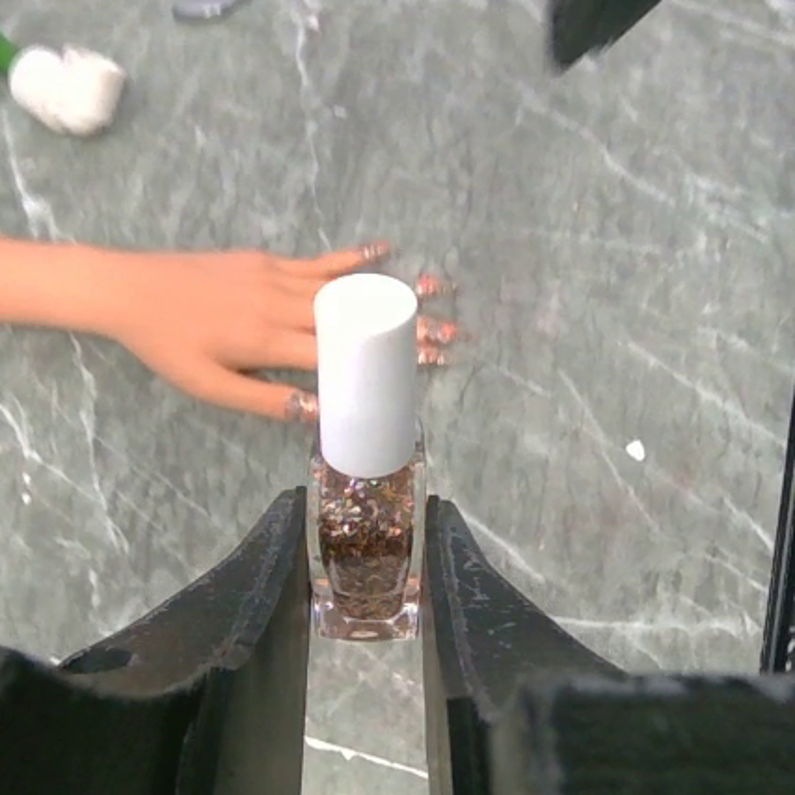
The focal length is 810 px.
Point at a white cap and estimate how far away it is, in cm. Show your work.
Position in the image: (363, 304)
Edges: (365, 274), (365, 477)
Apparent span = 477 − 274 = 203 px
True span ≈ 3.2 cm
Depth = focal length × true span ÷ apparent span = 810 × 3.2 ÷ 203 = 12.8 cm
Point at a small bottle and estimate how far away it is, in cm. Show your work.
Position in the image: (363, 481)
Edges: (313, 457), (421, 457)
Apparent span = 421 − 313 = 108 px
True span ≈ 1.8 cm
Depth = focal length × true span ÷ apparent span = 810 × 1.8 ÷ 108 = 13.5 cm
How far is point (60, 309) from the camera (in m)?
0.402
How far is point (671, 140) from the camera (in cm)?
46.7
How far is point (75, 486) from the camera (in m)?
0.403
